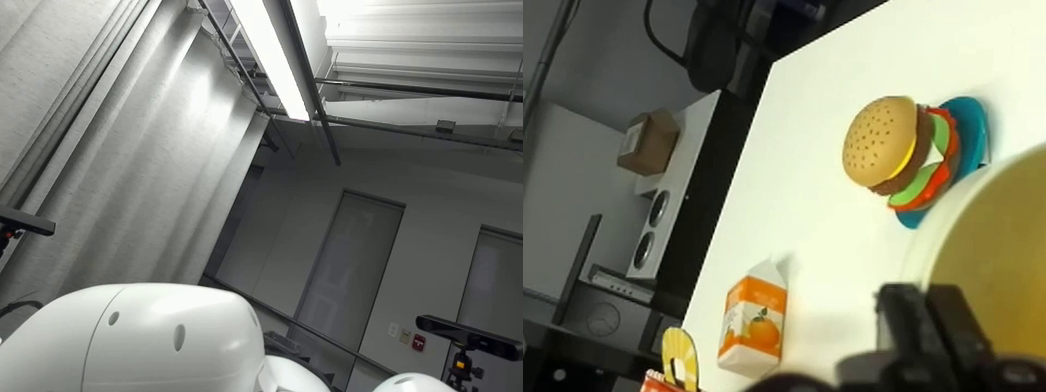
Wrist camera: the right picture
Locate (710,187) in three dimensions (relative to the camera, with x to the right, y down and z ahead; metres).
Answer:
(-0.223, -0.022, 2.421)

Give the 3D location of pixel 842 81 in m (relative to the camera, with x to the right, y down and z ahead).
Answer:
(0.055, -0.110, 0.794)

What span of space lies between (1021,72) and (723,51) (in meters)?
2.138

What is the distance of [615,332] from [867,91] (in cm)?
213.7

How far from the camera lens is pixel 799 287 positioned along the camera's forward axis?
0.700m

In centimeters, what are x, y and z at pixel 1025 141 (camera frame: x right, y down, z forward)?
(14.8, -3.3, 50.7)

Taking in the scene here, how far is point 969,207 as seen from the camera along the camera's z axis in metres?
0.187

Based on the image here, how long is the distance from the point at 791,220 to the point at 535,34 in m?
2.331

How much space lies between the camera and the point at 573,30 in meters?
2.910

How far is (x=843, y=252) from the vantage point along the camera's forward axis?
656 mm

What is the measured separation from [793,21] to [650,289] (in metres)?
1.184

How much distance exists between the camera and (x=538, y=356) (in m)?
2.392

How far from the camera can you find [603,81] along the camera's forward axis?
2.947m

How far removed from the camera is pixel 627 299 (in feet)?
8.908

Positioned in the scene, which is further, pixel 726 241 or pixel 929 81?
pixel 726 241

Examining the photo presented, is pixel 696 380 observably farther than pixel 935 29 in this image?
No

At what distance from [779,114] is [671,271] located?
1.525 metres

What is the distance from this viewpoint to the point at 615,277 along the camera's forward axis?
2593mm

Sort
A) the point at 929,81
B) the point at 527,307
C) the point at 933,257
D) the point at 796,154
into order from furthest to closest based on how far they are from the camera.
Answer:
the point at 527,307
the point at 796,154
the point at 929,81
the point at 933,257

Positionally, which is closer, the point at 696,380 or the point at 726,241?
the point at 696,380

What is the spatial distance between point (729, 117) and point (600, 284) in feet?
2.237

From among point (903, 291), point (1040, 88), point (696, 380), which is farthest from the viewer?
point (696, 380)

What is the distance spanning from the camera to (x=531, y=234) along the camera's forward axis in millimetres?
2742
